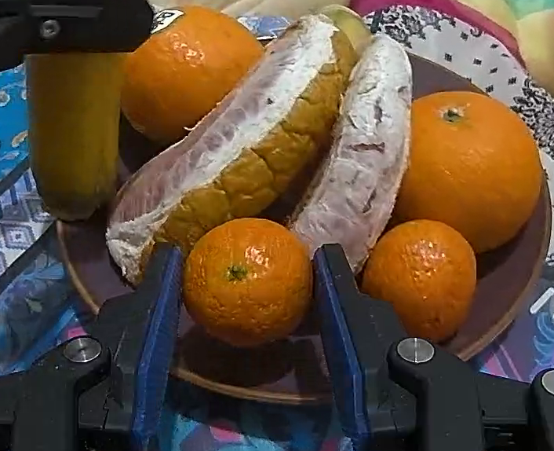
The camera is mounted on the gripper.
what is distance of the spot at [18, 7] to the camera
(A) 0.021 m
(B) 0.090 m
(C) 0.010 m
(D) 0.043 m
B
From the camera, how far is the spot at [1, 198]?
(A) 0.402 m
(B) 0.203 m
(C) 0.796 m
B
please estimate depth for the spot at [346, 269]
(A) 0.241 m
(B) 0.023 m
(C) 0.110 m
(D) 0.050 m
C
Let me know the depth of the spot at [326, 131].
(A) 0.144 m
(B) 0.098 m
A
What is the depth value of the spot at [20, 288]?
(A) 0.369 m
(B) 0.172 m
B
